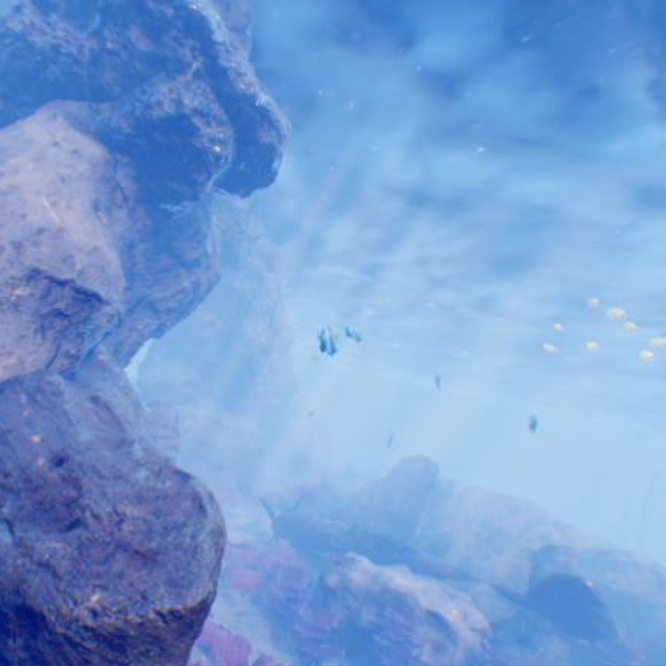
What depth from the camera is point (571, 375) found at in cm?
3994

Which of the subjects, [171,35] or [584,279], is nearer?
[171,35]

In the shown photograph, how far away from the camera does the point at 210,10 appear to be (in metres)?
9.28

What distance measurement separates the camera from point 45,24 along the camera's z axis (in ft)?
30.4

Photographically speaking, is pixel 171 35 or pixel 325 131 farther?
pixel 325 131

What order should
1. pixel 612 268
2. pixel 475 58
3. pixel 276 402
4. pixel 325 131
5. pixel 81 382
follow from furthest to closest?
1. pixel 276 402
2. pixel 612 268
3. pixel 325 131
4. pixel 475 58
5. pixel 81 382

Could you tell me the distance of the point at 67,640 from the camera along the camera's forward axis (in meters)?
4.16

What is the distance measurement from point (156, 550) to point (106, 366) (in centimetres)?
536

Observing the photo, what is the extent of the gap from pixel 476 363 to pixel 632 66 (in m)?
33.9

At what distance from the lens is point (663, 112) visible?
1230 centimetres

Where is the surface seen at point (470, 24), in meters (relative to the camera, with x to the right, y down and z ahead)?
(2.85, -6.56, 10.80)

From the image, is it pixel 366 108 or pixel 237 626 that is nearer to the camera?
pixel 237 626

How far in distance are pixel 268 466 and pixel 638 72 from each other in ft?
99.0

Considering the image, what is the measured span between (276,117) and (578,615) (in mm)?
13834

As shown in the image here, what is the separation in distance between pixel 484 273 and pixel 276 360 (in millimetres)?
11841

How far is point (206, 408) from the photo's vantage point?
24.1 m

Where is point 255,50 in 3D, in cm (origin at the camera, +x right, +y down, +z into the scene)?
(-205, -737, 1267)

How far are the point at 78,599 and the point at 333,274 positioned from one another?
84.3ft

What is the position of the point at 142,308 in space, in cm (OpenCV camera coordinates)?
(-487, -63, 1216)

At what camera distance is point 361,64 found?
12493mm

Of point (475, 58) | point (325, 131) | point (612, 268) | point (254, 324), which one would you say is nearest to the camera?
point (475, 58)

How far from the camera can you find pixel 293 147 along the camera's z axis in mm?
16789

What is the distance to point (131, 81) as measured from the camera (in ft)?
30.8
